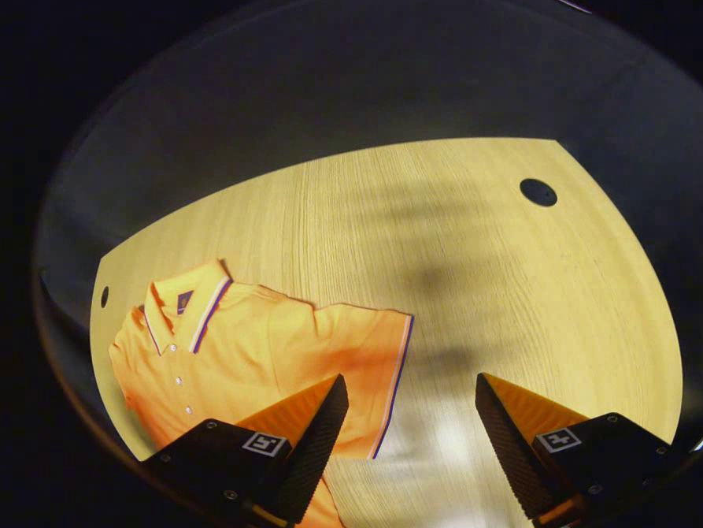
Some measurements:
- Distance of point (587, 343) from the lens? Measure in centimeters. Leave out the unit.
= 15.5
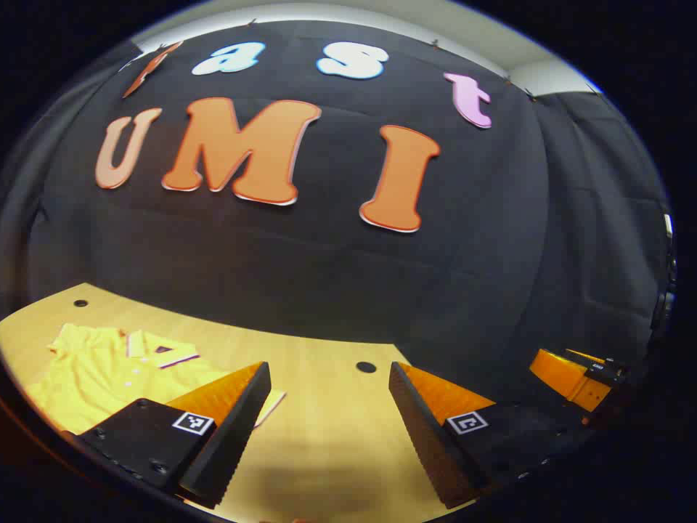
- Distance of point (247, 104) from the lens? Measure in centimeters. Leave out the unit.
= 42.6
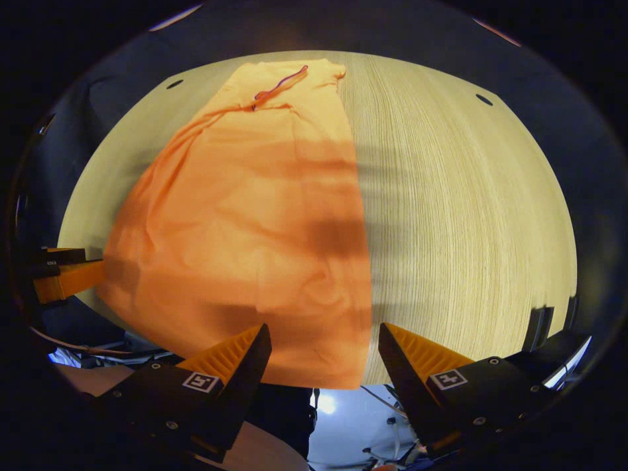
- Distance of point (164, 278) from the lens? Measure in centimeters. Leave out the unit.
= 16.4
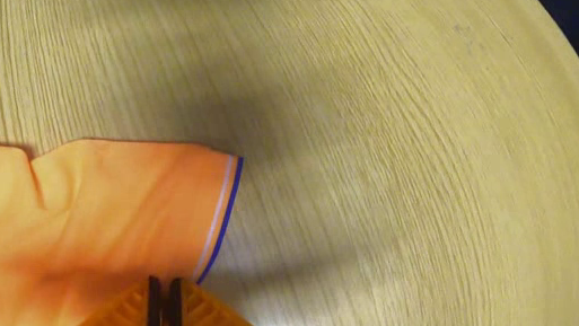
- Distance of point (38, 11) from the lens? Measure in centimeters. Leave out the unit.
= 15.4
